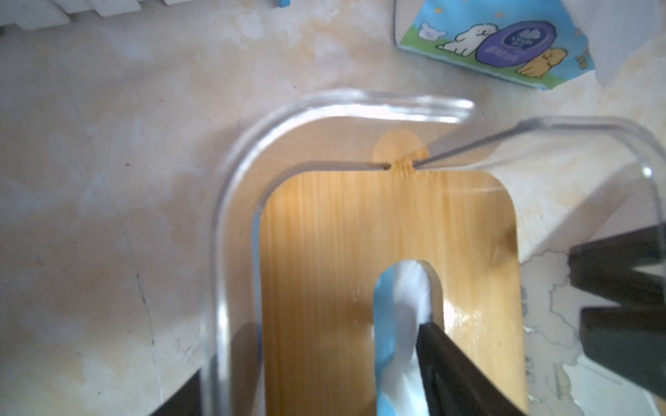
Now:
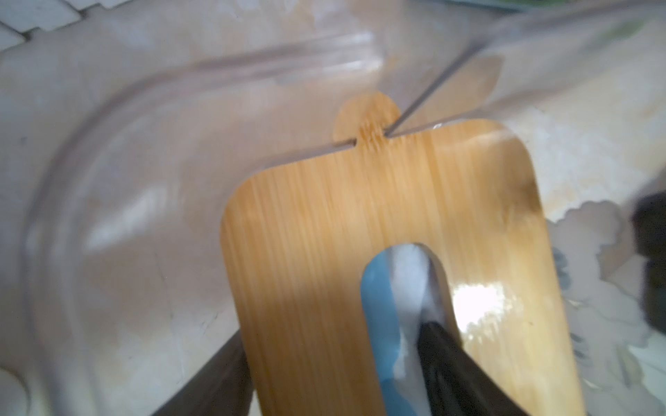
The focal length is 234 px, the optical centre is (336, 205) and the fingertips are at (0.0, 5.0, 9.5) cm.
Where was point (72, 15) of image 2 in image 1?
[61, 18]
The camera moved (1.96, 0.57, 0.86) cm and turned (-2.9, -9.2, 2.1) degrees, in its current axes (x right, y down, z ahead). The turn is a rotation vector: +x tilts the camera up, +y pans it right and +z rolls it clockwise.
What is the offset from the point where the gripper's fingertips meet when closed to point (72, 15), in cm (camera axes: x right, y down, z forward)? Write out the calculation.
Same point in image 1: (61, 18)
Lens distortion: small
With the camera's turn undone = (61, 18) rotated by (2.9, 9.2, -2.1) degrees = (123, 38)
Shift in x = 123 - 72 = 51 px
Pixels from centre = 123 - 336 = -213 px
Depth = (focal length * move right - pixels from centre * move ahead) / shift = (234 * 1.96 - (-213) * 0.86) / 51 = (458.64 - (-183.18)) / 51 = 641.82 / 51 = 12.6 cm
Right of the camera ≈ -14.3 cm
Down from the camera ≈ -9.6 cm
Offset = (right, down, depth) - fingertips = (-14.3, -9.6, 12.6) - (0.0, 5.0, 9.5) = (-14.3, -14.6, 3.1) cm
Between the fingers? no
